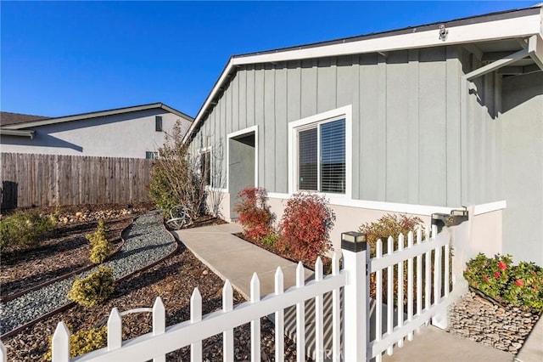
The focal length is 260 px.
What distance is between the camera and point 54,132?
47.2ft

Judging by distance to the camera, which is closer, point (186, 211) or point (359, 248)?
point (359, 248)

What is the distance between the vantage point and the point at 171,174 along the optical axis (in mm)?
9719

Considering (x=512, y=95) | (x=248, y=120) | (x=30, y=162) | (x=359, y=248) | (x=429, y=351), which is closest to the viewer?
(x=359, y=248)

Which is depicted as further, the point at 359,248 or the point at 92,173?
the point at 92,173

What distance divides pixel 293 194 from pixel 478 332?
3.99m

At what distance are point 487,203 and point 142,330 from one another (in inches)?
196

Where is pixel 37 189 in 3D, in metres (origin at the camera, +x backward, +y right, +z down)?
(-11.26, -9.95, 0.38)

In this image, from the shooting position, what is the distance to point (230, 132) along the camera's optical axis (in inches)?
374

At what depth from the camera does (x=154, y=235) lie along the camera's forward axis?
7418 millimetres

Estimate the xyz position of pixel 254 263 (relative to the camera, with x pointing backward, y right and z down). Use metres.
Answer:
(-4.90, -0.31, 1.53)

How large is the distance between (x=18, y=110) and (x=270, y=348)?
23.3m

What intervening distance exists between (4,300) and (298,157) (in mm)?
5573

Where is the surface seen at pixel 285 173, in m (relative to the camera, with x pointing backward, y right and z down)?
(-6.64, 0.35, -0.18)

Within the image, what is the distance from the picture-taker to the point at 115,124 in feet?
53.5

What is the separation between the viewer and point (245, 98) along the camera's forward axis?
8508 mm

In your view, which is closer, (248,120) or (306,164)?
(306,164)

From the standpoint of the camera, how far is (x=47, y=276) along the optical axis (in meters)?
4.71

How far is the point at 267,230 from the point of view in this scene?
6.81 metres

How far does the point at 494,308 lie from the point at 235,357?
3.15 meters

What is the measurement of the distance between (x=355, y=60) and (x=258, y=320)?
4.70m

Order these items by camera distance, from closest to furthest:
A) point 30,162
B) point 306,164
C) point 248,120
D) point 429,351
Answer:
1. point 429,351
2. point 306,164
3. point 248,120
4. point 30,162

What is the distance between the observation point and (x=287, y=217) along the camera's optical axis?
18.3ft
